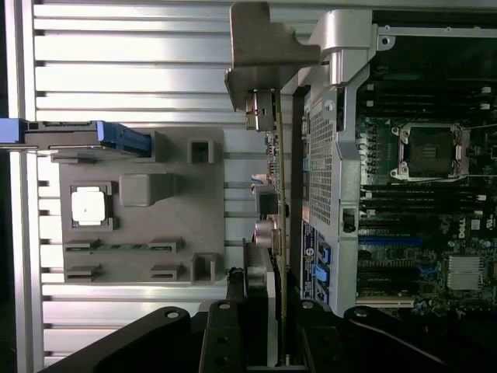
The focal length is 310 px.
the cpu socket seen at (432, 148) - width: 9 centimetres.
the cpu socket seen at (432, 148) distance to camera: 39 centimetres.
